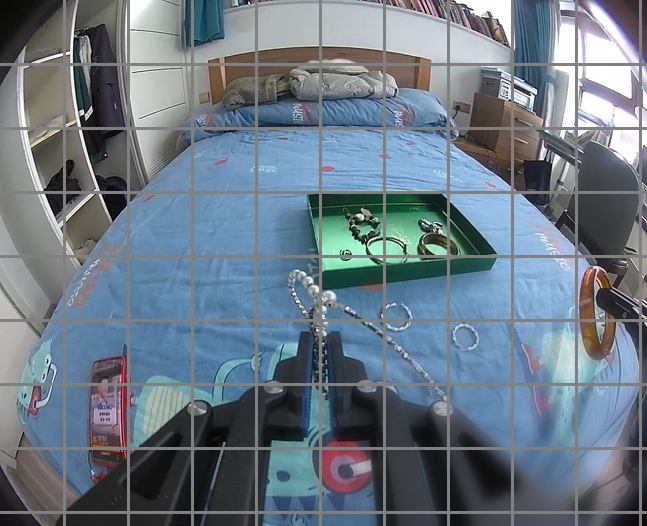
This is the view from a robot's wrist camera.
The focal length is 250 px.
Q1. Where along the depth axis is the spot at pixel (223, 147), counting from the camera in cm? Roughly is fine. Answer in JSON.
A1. {"answer_cm": 88}

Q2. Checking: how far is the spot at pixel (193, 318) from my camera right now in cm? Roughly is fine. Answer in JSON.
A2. {"answer_cm": 30}

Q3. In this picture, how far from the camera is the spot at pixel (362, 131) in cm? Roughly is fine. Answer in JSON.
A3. {"answer_cm": 106}

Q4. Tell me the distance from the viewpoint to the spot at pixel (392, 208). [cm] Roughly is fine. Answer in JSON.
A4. {"answer_cm": 48}

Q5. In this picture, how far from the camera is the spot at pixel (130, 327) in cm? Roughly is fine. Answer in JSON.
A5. {"answer_cm": 29}

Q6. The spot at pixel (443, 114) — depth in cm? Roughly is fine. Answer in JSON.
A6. {"answer_cm": 109}

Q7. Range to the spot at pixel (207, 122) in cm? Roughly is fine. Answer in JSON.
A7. {"answer_cm": 104}

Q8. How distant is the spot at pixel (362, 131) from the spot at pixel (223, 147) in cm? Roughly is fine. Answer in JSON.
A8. {"answer_cm": 66}

